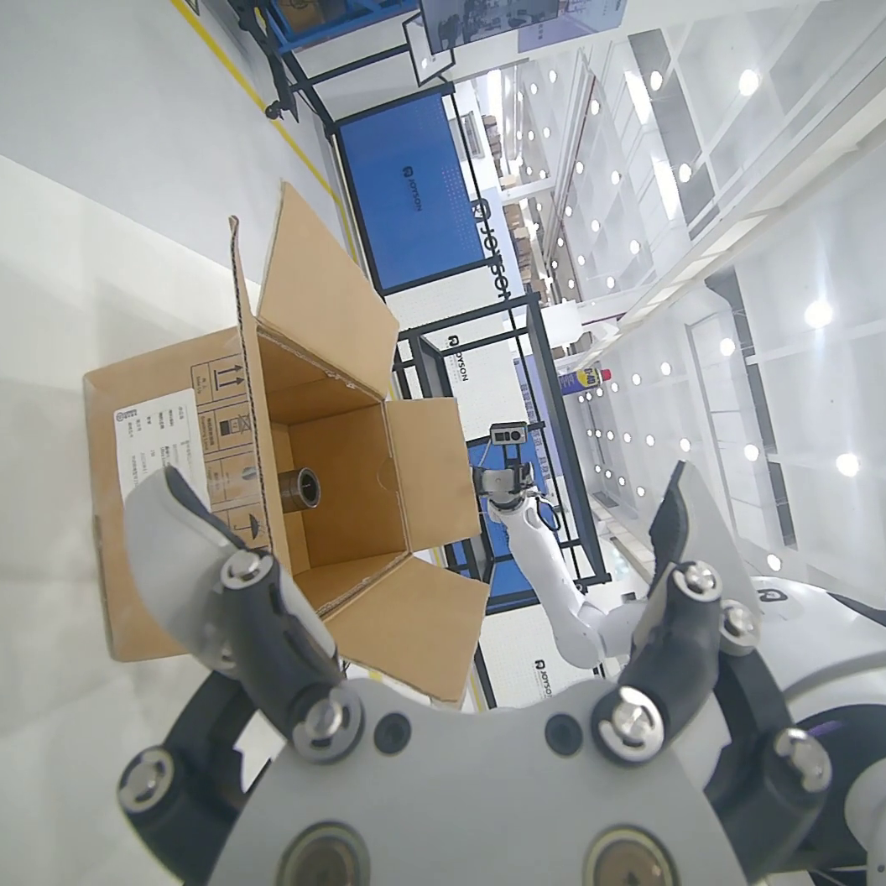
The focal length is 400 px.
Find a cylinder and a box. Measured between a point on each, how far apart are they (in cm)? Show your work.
Cylinder: pixel (297, 488), depth ≈ 47.0 cm
Box: pixel (182, 435), depth ≈ 29.9 cm
Gap in the image plane ≈ 5.8 cm
Depth gap = 47.0 - 29.9 = 17.1 cm
Total distance = √(gap in the image plane² + depth gap²) = √(5.8² + 17.1²) = 18.1 cm
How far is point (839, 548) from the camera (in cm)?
428.8
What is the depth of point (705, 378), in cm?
535.2
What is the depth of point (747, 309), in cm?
462.7
